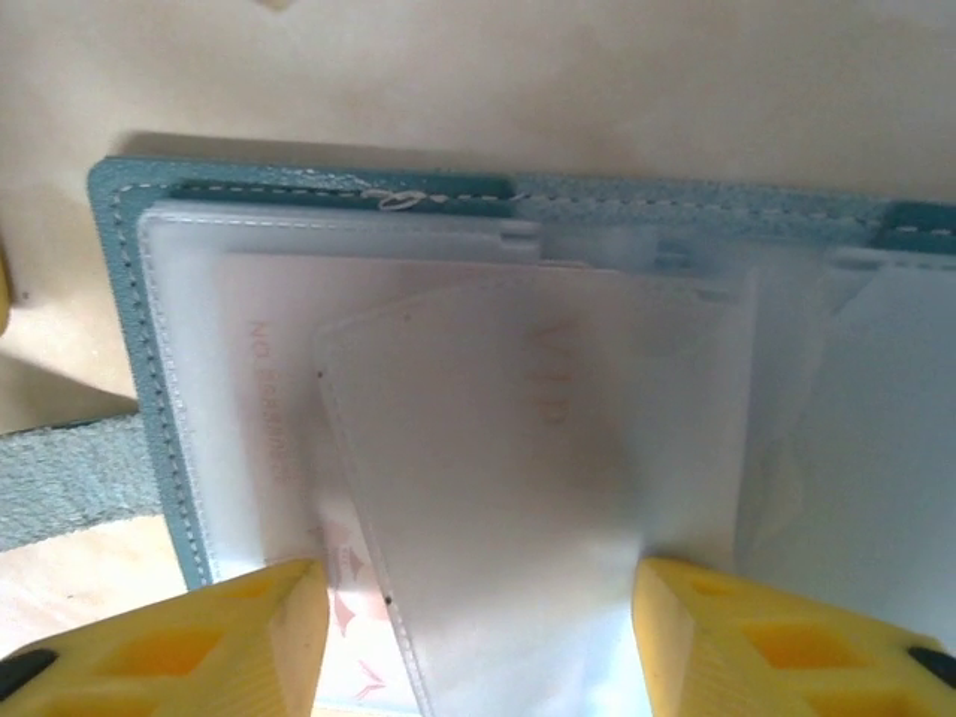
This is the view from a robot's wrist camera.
[request] The credit cards at (507,448) is how far from the camera? Give it in m. Round it. Just the number.
[reply] 0.08
